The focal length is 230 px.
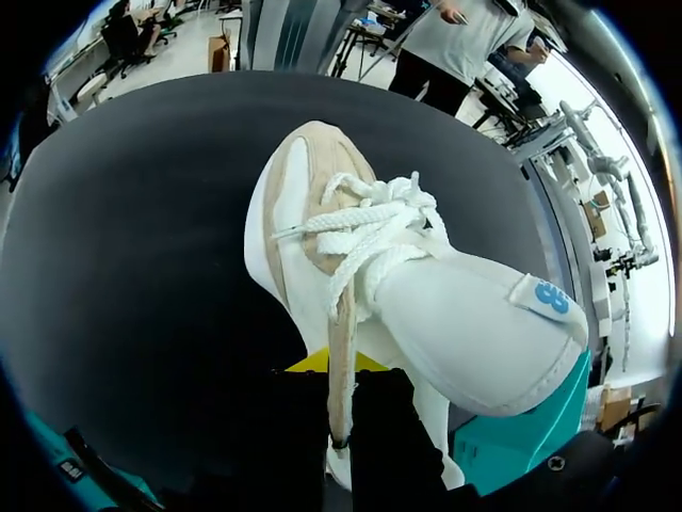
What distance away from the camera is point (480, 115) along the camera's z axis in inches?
101.85

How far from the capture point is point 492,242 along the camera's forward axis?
35.1 cm

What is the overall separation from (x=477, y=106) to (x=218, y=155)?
4.606 metres

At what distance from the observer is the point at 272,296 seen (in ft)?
0.688

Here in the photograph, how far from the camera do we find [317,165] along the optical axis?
123 mm

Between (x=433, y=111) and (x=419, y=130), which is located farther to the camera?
(x=433, y=111)

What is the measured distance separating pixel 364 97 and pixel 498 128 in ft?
12.462

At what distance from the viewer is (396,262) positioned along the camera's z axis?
0.087m

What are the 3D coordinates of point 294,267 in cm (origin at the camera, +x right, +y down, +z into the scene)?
(-2.4, 0.3, 11.9)

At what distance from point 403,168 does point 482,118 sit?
1.596 m

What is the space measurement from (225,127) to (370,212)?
0.928 ft

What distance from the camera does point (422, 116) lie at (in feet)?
1.330

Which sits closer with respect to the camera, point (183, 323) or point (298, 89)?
point (183, 323)

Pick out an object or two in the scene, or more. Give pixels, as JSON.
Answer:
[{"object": "shoe", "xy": [361, 268]}]

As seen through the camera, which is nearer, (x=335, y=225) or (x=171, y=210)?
(x=335, y=225)

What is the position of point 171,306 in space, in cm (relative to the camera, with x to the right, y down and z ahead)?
(-16.5, 4.4, 17.4)

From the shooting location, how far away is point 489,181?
0.420 meters

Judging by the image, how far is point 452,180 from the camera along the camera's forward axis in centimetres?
35.8
